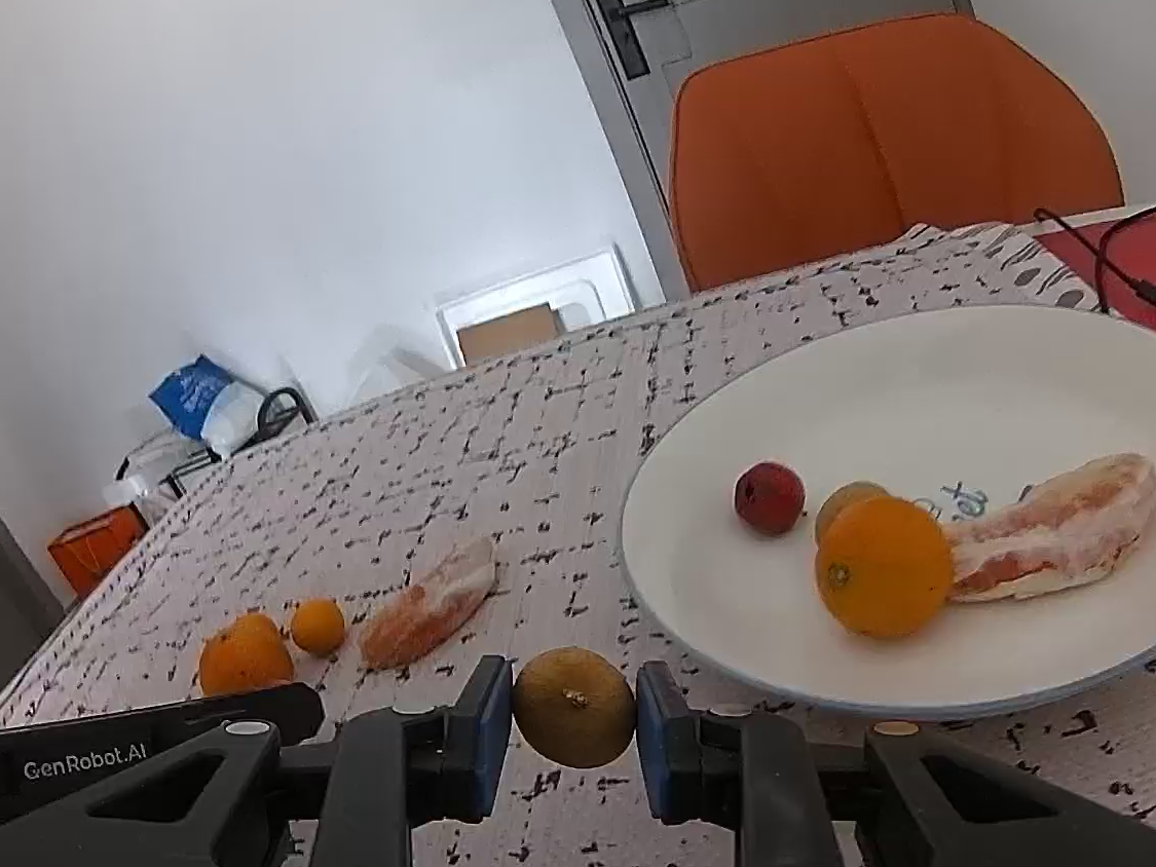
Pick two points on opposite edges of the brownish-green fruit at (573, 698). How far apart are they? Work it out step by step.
Real size ≈ 2.0 cm
Edges: (573, 646), (573, 768)
Size in pixels = 768 - 646 = 122 px
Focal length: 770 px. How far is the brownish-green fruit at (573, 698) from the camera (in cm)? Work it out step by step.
Distance from the camera = focal length * real size / size in pixels = 770 * 2.0 / 122 = 12.6 cm
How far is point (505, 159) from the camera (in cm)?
161.4
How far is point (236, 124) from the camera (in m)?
1.617
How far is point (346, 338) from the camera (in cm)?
189.5
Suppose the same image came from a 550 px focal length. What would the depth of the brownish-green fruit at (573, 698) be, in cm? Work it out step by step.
Distance from the camera = focal length * real size / size in pixels = 550 * 2.0 / 122 = 9.0 cm
